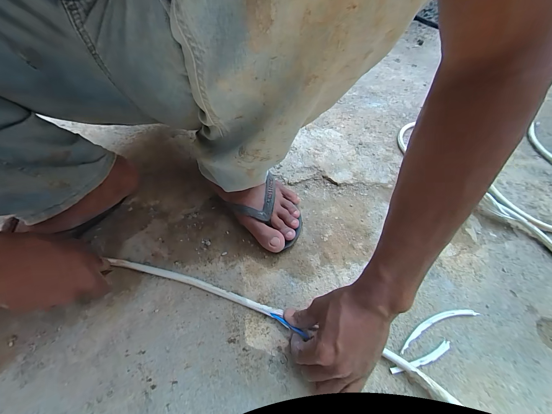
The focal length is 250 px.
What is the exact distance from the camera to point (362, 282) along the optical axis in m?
0.28

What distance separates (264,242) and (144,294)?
0.20m

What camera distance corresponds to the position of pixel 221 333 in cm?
34.7

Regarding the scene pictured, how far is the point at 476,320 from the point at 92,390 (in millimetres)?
531

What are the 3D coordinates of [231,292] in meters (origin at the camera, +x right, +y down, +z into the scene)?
(-0.067, 0.128, 0.370)

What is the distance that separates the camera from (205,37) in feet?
0.44

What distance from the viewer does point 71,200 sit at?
35.6cm

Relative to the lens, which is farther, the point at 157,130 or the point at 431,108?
the point at 157,130

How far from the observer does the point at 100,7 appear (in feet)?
0.73

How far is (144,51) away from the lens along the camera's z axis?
0.717ft

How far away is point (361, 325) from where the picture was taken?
26.4 cm

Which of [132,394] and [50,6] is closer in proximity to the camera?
[50,6]

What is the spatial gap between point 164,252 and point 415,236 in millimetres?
364

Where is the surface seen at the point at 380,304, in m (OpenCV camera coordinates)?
(0.111, 0.104, 0.263)

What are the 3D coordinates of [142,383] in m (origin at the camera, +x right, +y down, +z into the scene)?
(-0.170, 0.224, 0.313)

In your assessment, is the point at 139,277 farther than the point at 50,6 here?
Yes

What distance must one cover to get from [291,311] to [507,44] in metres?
0.34

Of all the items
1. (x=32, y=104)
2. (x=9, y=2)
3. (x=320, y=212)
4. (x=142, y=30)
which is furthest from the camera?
(x=320, y=212)

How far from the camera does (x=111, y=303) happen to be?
14.17 inches

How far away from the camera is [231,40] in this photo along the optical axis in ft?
0.42

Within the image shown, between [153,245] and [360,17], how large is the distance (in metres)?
0.42

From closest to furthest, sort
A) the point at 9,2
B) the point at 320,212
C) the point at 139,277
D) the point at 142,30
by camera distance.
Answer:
the point at 142,30 < the point at 9,2 < the point at 139,277 < the point at 320,212

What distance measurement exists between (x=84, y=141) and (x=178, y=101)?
0.653 feet
